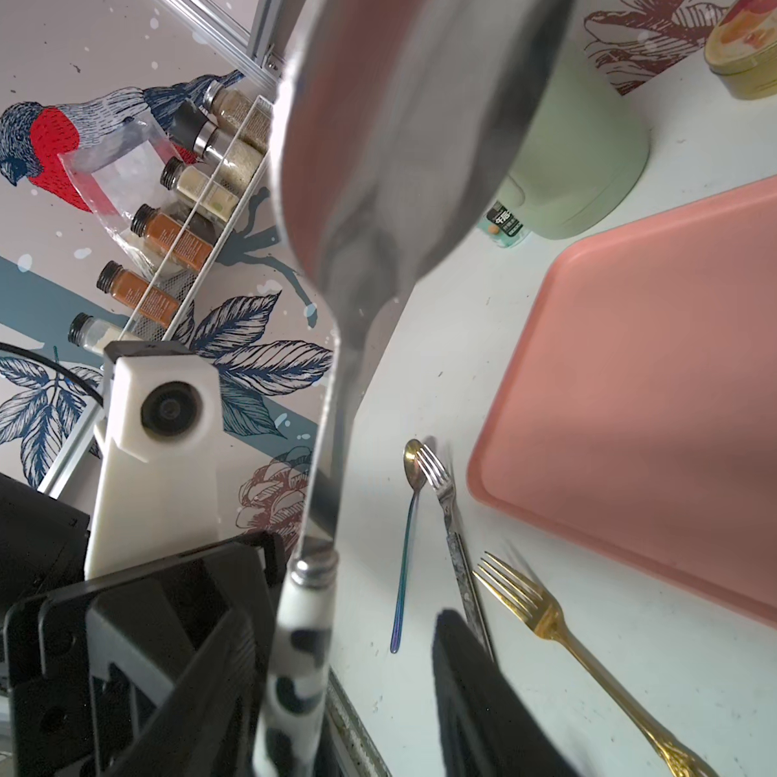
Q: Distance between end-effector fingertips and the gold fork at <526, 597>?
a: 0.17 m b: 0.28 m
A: b
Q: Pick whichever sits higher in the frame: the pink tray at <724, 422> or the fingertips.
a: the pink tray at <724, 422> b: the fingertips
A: a
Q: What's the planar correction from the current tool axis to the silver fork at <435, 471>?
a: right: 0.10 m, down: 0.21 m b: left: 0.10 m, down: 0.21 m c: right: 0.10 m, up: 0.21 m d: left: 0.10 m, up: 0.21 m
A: a
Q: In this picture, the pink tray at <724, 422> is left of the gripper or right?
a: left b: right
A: b
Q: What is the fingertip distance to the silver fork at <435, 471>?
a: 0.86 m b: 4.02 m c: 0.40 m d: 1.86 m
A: c
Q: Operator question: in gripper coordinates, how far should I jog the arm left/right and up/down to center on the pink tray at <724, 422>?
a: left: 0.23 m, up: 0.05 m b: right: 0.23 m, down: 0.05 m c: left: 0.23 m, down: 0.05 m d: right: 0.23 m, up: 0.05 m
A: b
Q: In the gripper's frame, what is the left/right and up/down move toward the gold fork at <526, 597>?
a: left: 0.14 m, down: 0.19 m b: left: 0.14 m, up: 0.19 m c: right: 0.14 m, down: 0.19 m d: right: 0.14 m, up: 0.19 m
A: c
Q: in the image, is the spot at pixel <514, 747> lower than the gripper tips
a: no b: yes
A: b
